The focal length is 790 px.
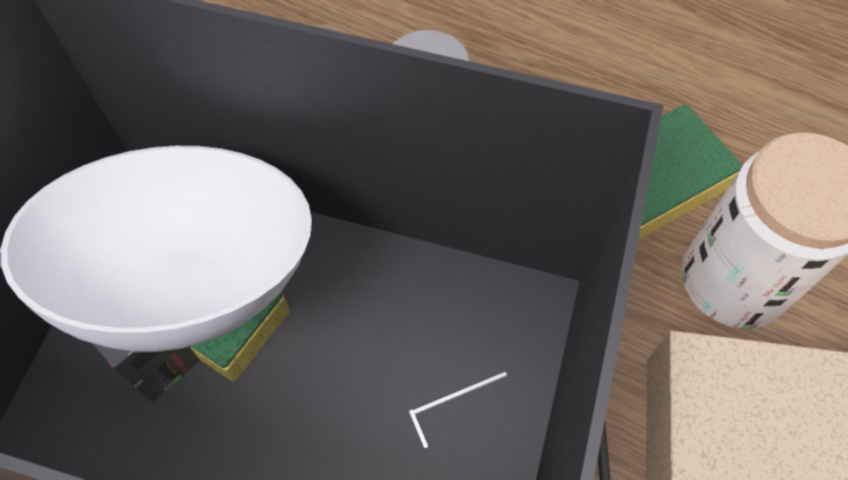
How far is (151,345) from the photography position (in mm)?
409

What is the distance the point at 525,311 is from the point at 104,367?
12.24 inches

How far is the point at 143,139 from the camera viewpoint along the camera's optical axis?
60.0cm

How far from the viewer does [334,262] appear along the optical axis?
1.992 ft

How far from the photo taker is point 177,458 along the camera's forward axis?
0.54 m

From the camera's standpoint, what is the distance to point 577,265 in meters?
0.58

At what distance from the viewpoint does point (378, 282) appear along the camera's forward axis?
599 mm

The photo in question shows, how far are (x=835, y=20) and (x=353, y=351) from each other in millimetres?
534

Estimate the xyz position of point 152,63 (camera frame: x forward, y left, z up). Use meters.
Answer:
(0.503, 0.174, 0.113)

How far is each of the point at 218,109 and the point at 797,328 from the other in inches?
17.62

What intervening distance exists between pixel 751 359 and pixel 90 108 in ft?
1.59

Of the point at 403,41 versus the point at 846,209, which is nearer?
the point at 846,209

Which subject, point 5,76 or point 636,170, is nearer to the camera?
point 636,170

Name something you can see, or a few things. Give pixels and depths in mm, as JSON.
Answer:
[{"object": "jar", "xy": [772, 232], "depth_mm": 476}, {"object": "hex key", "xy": [446, 399], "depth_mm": 555}]

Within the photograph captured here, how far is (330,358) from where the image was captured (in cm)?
57.2

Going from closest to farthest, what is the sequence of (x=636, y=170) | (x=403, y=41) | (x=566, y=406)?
(x=636, y=170) < (x=566, y=406) < (x=403, y=41)

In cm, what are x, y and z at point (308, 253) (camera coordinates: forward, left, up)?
(61.1, 9.0, -1.0)

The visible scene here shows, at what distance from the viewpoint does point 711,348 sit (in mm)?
511
